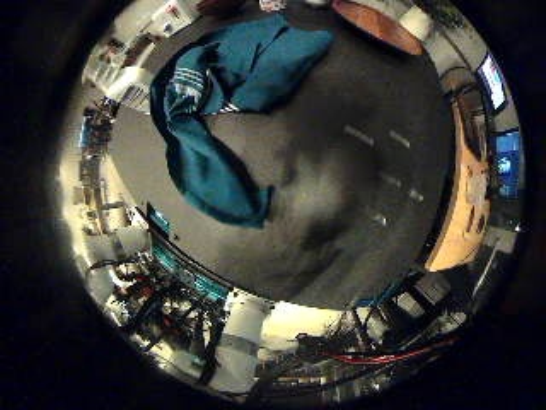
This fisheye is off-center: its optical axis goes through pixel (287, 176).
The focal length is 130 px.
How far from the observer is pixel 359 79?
0.179 meters

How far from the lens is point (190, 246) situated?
0.175 m

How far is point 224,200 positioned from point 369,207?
21.1 centimetres

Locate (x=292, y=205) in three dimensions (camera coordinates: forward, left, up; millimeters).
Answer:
(175, -2, -47)

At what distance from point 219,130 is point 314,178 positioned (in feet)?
0.533

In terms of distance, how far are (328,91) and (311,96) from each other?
31 mm

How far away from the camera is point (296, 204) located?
0.175 m

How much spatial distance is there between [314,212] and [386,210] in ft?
0.393

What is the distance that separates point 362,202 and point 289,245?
125 millimetres

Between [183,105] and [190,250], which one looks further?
[190,250]

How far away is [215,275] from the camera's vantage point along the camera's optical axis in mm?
173

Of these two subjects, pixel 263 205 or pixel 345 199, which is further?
pixel 345 199

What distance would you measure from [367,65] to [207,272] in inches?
19.91

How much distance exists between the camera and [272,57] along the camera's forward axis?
0.163 m

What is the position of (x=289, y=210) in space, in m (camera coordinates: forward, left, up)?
(0.174, 0.003, -0.054)

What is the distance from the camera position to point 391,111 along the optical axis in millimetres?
176

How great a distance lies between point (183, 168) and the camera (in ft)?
0.528

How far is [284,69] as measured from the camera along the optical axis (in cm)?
15.5

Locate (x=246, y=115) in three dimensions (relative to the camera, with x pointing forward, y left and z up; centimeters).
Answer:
(17.9, 6.8, 8.6)

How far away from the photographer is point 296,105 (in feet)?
0.587
